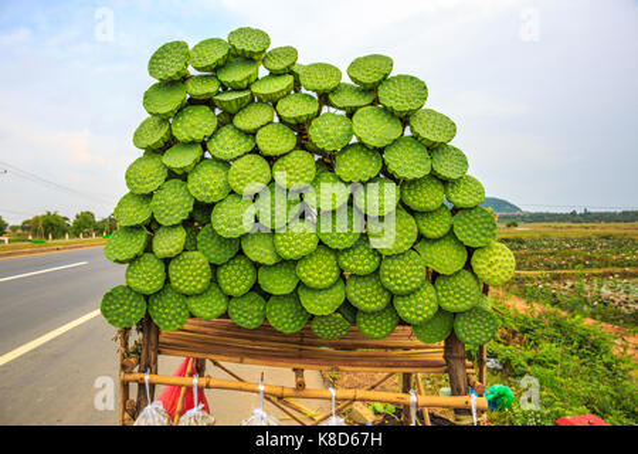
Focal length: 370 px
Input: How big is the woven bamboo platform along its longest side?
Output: From one end to the other, the woven bamboo platform is roughly 31.6 inches.
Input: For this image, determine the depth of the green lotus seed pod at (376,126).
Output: From the viewpoint of this photo, the green lotus seed pod at (376,126) is 30.6 inches away.
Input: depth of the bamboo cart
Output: Along the camera's viewing axis, the bamboo cart is 36.4 inches out.
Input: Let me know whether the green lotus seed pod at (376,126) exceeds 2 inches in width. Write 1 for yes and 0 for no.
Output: 1
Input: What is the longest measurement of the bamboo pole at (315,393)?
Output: Along its longest axis, the bamboo pole at (315,393) measures 32.3 inches.
